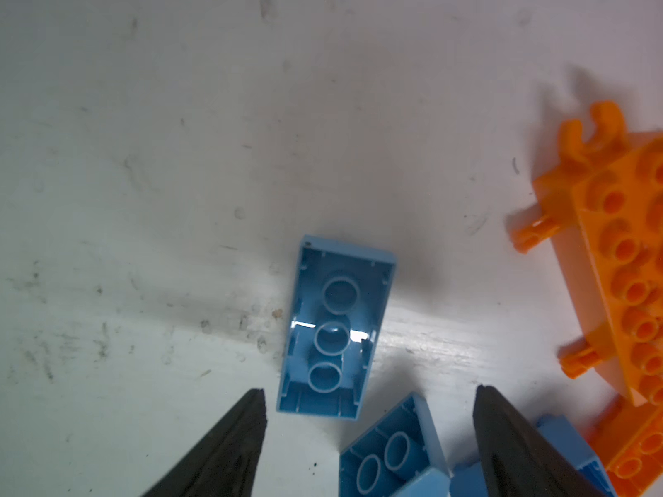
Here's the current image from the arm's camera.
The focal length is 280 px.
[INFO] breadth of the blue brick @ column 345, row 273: 3.3 centimetres
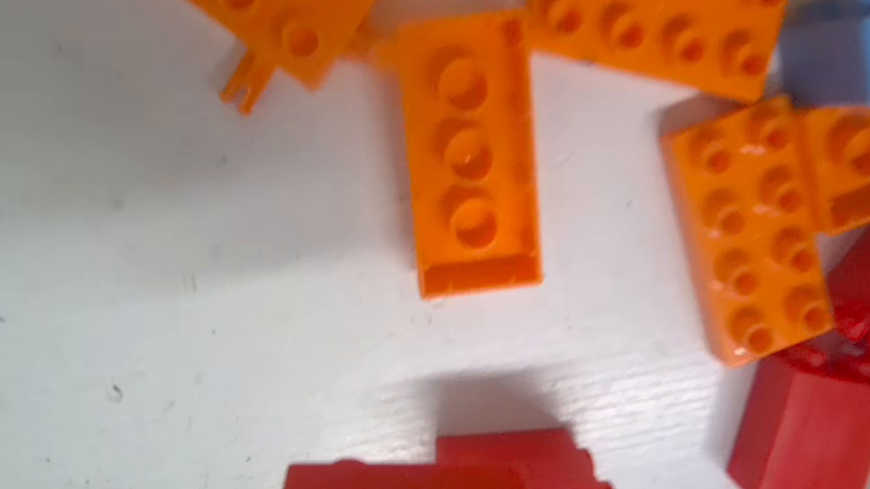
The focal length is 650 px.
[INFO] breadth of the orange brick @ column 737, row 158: 3.4 centimetres
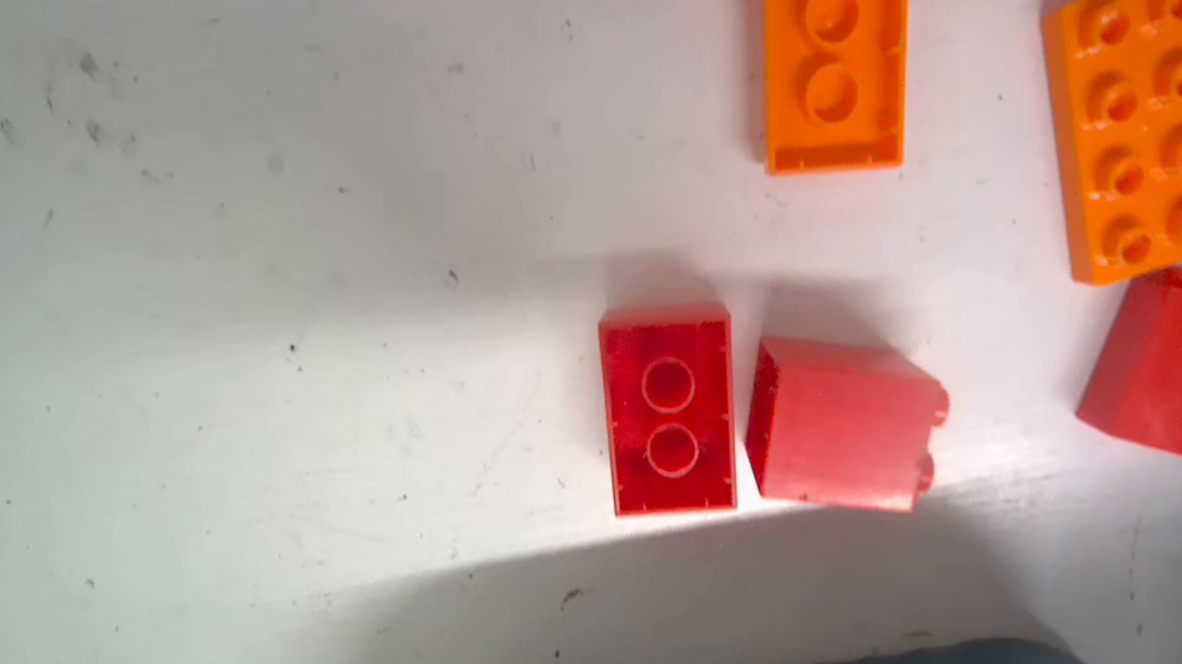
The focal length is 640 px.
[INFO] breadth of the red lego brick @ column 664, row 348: 3.1 centimetres
